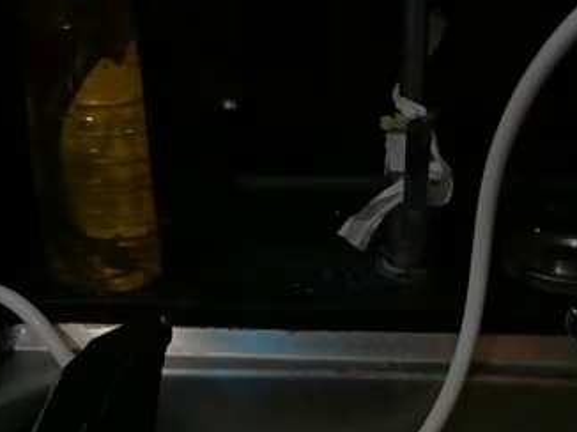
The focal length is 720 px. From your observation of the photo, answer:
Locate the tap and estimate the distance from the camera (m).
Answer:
[416, 167], 0.404 m

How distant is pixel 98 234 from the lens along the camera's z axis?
48.1 centimetres

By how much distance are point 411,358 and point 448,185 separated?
0.110 metres

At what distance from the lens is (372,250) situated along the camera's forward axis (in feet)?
1.654

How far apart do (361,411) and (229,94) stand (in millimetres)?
226

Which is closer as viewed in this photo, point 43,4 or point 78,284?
point 43,4

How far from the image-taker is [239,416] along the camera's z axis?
1.482 feet

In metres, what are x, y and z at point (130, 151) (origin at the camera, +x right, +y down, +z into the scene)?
(-0.100, -0.041, 0.458)

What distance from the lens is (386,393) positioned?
44.0cm

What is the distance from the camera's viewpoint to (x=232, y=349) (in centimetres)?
45.1

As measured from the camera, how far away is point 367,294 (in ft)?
1.528

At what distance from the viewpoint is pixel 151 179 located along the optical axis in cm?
46.5

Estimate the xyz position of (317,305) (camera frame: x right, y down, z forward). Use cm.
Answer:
(1.9, 5.6, 45.9)

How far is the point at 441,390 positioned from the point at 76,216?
10.22 inches

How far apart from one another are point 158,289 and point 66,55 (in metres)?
0.158

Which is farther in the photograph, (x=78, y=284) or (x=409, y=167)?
(x=78, y=284)

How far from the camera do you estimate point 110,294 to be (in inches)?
18.82

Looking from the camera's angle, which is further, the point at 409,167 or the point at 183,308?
the point at 183,308
